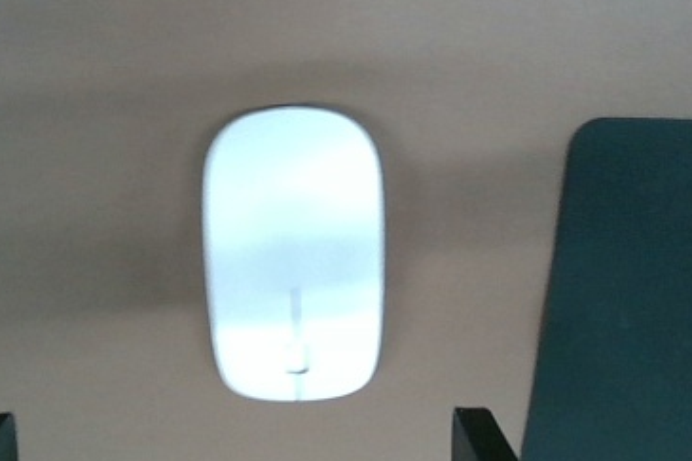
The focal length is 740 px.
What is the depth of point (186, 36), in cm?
24.0
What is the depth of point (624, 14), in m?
0.240
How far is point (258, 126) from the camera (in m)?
0.243
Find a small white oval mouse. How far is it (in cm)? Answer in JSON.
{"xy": [292, 181], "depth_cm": 24.6}
